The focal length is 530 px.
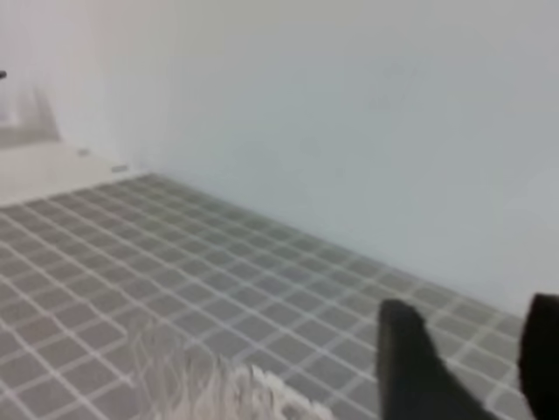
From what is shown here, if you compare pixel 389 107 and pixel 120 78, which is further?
pixel 120 78

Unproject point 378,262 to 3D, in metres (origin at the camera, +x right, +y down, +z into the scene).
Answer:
(0.141, 0.049, 0.691)

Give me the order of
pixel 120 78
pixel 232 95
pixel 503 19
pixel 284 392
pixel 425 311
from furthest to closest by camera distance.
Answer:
pixel 120 78 → pixel 232 95 → pixel 425 311 → pixel 503 19 → pixel 284 392

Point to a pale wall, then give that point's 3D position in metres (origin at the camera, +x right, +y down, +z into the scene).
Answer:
[349, 105], at (0.099, -0.149, 0.663)

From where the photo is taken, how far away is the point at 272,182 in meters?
0.792

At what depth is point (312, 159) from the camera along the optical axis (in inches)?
28.69

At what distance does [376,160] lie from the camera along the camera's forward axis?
661 millimetres

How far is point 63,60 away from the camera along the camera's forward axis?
110.7 centimetres

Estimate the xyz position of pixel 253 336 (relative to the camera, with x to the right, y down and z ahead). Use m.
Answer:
(-0.016, 0.109, 0.522)

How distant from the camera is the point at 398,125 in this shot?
626 millimetres

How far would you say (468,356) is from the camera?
0.516 metres

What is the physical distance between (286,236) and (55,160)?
54.4 cm

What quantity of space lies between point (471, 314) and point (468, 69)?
262 millimetres

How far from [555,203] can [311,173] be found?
0.308m

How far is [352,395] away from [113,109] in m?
0.777

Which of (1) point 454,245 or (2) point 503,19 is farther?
(1) point 454,245

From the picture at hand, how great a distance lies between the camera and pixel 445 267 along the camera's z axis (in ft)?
2.096

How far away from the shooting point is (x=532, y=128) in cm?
52.9
